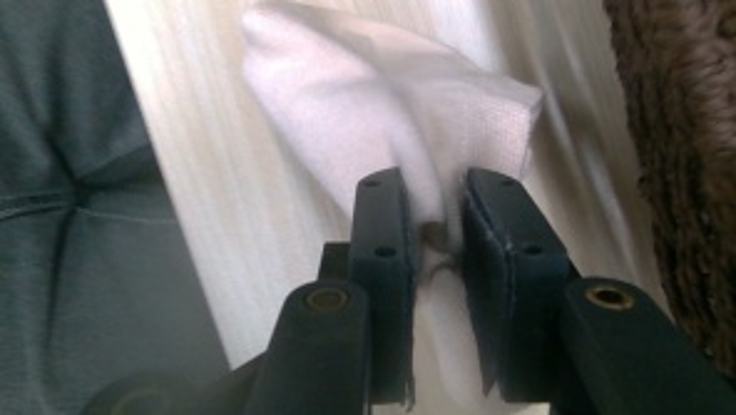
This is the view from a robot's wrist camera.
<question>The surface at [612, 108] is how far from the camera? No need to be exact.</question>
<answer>Estimated at 17 cm.</answer>
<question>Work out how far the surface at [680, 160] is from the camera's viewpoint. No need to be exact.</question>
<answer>Approximately 14 cm.</answer>
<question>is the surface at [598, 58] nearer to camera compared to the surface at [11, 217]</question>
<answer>Yes</answer>
